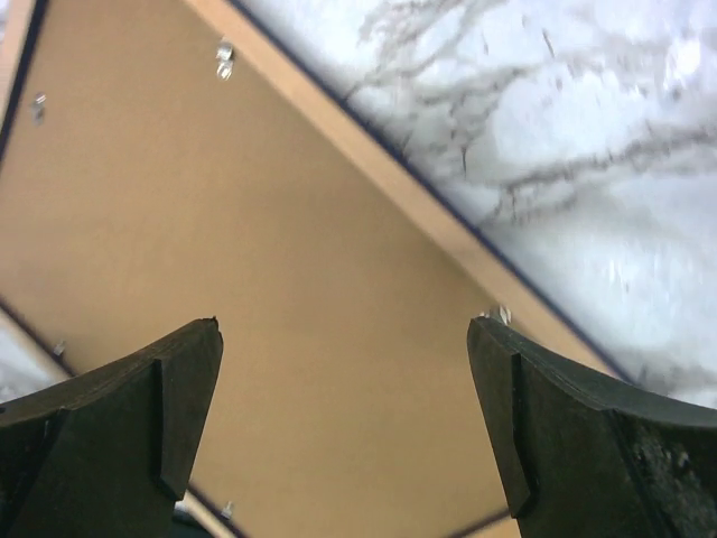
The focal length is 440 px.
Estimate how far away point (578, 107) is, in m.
0.19
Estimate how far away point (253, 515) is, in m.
0.37
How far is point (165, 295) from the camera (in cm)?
31.8
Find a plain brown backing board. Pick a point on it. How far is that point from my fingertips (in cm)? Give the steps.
Where the fingertips would meet: at (343, 329), depth ~ 14.9 cm
Plain brown backing board: at (170, 196), depth ~ 28.6 cm
Ahead = object depth - fingertip depth = 28.6 - 14.9 = 13.7 cm
Right of the fingertips ~ -11.8 cm
Down from the fingertips ~ -6.8 cm
Total distance = sqrt(ahead**2 + right**2 + down**2) = sqrt(13.7**2 + (-11.8)**2 + (-6.8)**2) = 19.3 cm
